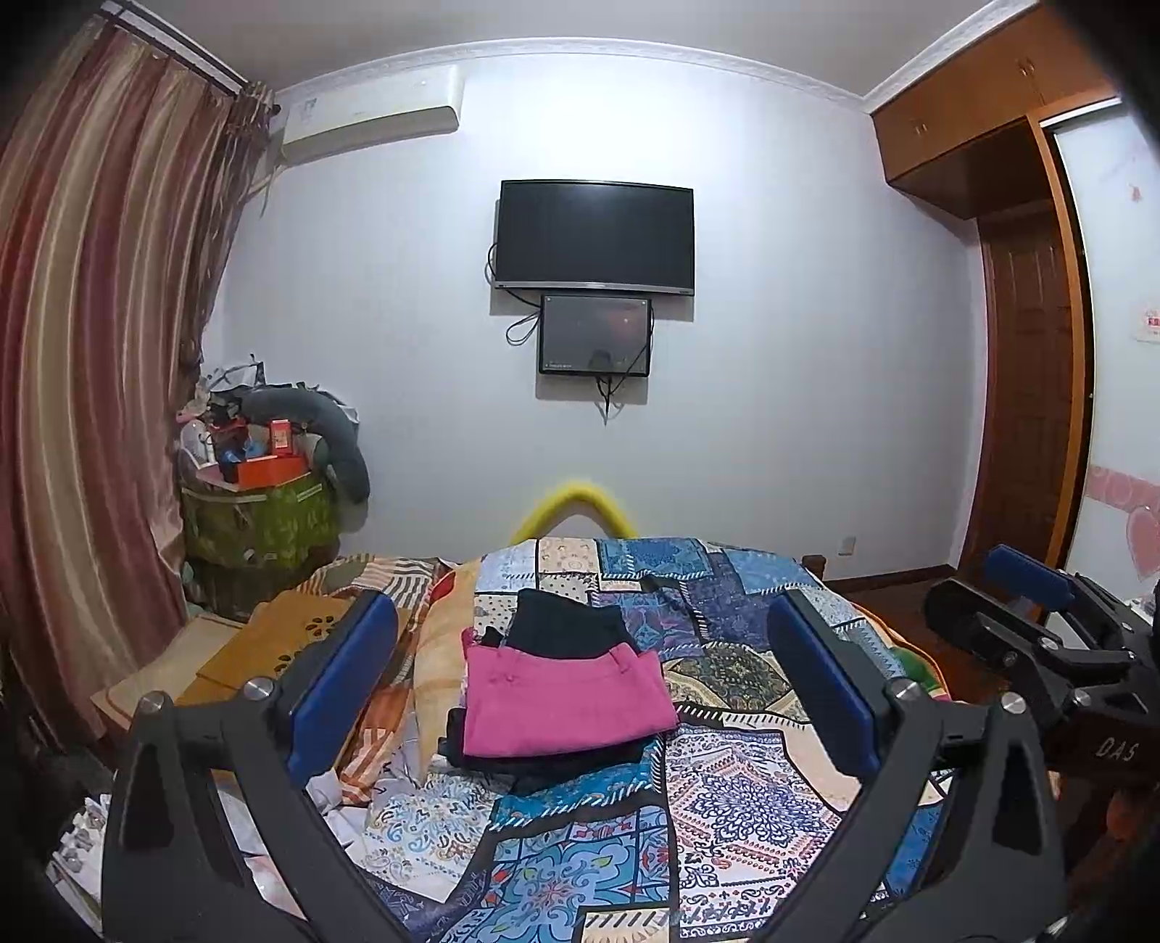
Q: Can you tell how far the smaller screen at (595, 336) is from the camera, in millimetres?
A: Somewhere near 1534 mm.
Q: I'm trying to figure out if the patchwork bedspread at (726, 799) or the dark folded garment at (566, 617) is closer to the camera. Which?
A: It looks like the patchwork bedspread is nearer.
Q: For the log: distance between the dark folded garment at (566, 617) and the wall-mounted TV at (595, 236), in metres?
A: It's about 1.339 m.
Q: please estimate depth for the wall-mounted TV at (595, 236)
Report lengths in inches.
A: Roughly 57.9 in.
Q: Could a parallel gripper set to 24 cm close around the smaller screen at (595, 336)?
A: no
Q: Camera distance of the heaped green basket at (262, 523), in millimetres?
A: The camera is 1230 mm from the heaped green basket at (262, 523).
